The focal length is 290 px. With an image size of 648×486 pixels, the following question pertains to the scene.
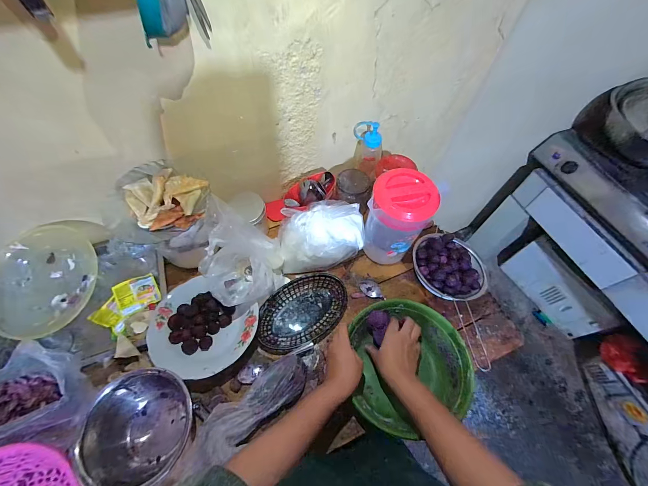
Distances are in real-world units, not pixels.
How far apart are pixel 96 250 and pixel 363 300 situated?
23.45 inches

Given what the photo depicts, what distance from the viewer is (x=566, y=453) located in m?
1.22

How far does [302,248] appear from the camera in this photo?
65.6cm

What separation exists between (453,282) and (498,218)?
108.1cm

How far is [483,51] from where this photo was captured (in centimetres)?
67.4

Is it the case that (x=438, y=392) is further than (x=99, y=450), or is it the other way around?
(x=438, y=392)

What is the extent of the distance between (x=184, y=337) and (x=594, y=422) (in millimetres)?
1779

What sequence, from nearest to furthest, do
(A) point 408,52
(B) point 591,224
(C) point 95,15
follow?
(C) point 95,15 < (A) point 408,52 < (B) point 591,224

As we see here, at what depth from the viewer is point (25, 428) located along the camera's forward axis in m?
0.48

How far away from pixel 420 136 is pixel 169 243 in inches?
29.29

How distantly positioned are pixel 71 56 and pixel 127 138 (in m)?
0.14

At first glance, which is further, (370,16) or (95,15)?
(370,16)

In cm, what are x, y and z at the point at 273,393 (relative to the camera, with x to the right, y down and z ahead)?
(-9.1, 27.3, 51.9)

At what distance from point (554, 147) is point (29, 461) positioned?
5.705ft

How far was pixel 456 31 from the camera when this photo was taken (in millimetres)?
608

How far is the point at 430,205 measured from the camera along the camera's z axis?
0.55 meters

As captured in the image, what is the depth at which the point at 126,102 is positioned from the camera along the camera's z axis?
0.49 m

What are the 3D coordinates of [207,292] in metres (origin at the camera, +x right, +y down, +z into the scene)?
(-0.243, 0.103, 0.596)

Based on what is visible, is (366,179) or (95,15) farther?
(366,179)

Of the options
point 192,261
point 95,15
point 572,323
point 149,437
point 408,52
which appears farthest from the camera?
point 572,323

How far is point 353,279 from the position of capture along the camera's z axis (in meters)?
0.71

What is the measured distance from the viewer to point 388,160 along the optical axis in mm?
719

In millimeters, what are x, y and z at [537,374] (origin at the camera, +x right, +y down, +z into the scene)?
(1021, 629, 1372)
